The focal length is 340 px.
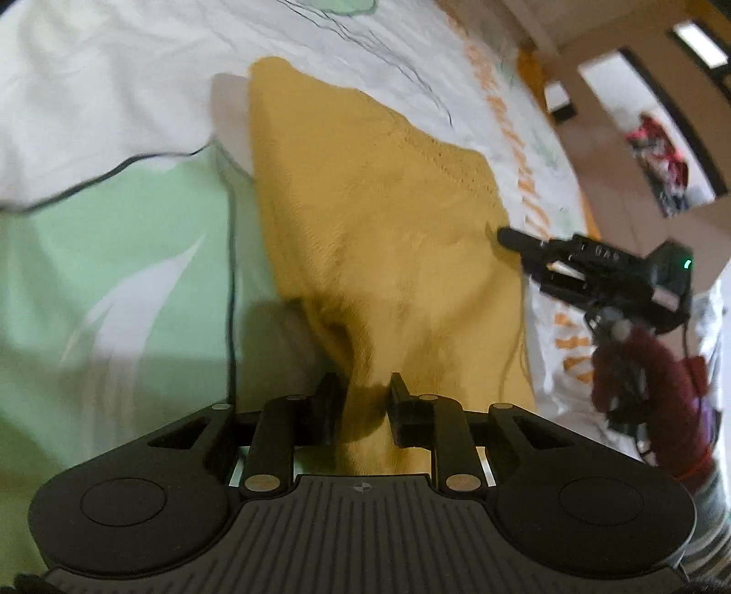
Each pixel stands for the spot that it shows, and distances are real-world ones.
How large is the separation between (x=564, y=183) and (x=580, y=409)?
582 mm

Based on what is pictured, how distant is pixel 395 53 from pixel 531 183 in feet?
0.943

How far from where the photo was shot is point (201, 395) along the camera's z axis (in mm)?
98

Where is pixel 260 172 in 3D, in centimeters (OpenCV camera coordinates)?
(-4.5, -5.9, 13.8)

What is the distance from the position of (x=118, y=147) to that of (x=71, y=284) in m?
0.057

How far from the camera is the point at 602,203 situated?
0.777 meters

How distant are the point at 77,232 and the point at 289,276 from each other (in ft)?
0.286

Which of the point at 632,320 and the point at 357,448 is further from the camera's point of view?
the point at 632,320

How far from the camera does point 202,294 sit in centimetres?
10.6

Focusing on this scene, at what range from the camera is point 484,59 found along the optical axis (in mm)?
577

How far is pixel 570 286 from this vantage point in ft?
0.759

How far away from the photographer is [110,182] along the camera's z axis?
0.090 meters

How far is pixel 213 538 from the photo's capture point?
4.3 centimetres

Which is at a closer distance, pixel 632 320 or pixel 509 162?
pixel 632 320

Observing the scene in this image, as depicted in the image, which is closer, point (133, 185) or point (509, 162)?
point (133, 185)

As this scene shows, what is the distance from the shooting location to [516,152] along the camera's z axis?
1.490 feet

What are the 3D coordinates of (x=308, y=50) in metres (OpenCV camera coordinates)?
(-0.040, -0.191, 0.199)
